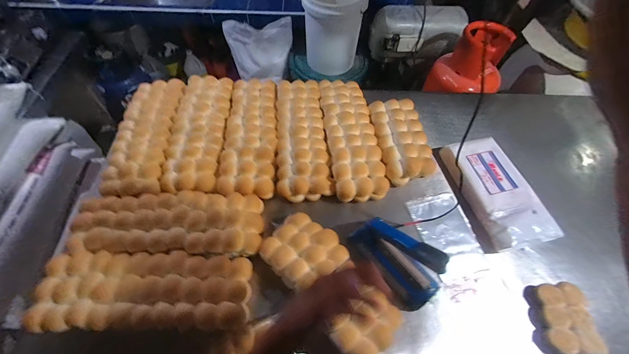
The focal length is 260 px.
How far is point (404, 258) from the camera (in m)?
0.519
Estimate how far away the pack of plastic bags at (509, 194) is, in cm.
70.5
